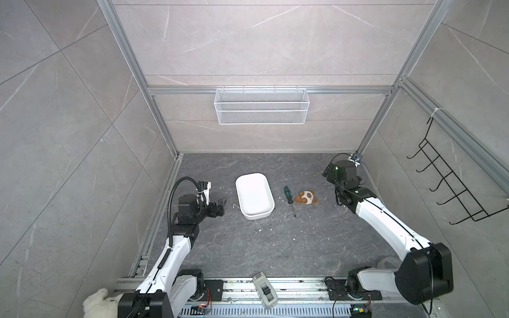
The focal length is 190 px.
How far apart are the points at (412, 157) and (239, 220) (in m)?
0.823
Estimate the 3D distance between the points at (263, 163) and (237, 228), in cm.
42.8
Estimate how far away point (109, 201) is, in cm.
72.7
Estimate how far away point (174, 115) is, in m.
1.055
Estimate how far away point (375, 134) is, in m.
1.124
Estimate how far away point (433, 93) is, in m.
0.763
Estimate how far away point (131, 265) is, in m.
0.859
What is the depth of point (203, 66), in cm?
86.1
